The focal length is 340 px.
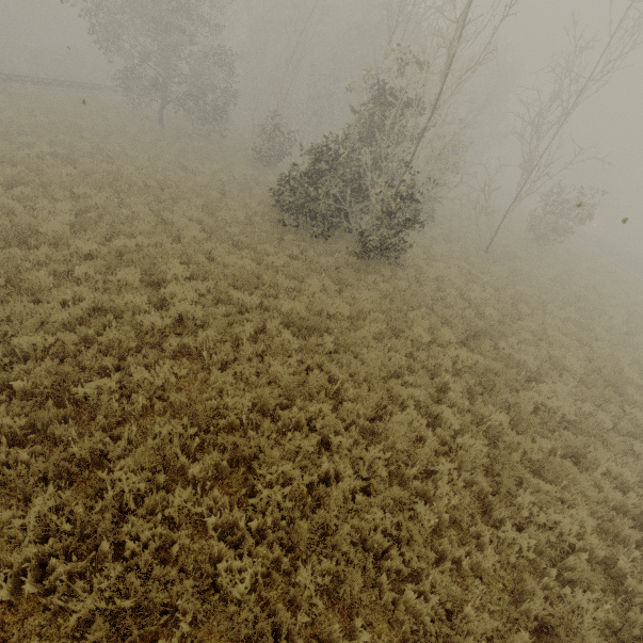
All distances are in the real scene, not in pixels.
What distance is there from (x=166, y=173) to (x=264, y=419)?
574 inches

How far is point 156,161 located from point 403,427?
17709 mm

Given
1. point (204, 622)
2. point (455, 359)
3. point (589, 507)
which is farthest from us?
point (455, 359)

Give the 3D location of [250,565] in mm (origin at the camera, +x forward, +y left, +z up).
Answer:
(4005, 838, -2868)

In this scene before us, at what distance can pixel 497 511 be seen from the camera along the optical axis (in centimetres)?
532

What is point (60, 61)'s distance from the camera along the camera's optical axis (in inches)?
1330

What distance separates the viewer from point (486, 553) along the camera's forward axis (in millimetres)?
4803

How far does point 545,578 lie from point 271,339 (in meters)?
5.76

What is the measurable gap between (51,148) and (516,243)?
1008 inches

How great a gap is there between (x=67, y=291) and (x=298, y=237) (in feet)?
25.9

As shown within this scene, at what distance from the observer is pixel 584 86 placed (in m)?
15.2

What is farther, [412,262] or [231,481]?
[412,262]

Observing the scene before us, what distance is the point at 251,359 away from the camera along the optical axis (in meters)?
7.22

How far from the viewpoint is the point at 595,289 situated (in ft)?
59.2

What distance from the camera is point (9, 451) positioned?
14.4 feet

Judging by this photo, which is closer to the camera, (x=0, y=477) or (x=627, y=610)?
(x=0, y=477)

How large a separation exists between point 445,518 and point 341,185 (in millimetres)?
11182

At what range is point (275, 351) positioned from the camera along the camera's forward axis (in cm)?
725

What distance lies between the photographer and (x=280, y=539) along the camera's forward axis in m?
4.58

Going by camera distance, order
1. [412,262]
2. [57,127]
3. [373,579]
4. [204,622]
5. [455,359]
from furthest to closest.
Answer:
[57,127] > [412,262] > [455,359] > [373,579] > [204,622]

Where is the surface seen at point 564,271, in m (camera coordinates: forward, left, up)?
(21.62, -15.43, 3.18)

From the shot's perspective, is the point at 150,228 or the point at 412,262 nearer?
the point at 150,228
